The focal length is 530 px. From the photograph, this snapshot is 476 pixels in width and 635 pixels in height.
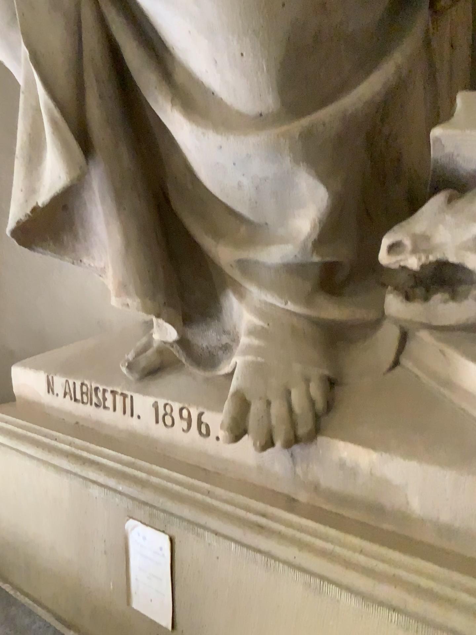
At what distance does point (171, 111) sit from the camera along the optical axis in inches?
37.4

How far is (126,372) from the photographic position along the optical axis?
1.33 metres

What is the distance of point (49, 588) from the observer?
4.66 ft

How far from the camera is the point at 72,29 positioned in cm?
102

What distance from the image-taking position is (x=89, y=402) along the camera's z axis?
138 cm

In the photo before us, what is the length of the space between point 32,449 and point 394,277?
1.04 meters

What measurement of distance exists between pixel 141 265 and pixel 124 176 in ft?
0.58

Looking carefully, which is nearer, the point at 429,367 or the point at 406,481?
the point at 406,481

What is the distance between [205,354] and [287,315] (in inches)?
10.7

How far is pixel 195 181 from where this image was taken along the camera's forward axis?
110cm

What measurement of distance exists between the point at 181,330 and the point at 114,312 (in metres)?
1.32

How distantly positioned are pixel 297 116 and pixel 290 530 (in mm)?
708

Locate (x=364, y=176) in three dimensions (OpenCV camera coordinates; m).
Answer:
(0.27, -0.30, 1.16)

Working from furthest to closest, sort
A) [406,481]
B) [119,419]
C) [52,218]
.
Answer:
[119,419], [52,218], [406,481]

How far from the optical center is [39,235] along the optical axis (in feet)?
3.83

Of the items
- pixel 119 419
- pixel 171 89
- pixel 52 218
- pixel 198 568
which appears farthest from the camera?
pixel 119 419

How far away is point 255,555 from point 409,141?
0.93 metres

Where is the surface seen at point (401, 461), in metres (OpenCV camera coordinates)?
(0.26, 0.23, 0.86)

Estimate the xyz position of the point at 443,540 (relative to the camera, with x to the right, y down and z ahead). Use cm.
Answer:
(32, 35, 82)

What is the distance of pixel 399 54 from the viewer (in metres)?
0.99

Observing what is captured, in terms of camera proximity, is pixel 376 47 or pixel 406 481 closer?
pixel 406 481

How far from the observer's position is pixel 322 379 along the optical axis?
1.01 m

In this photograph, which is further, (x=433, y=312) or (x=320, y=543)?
(x=433, y=312)
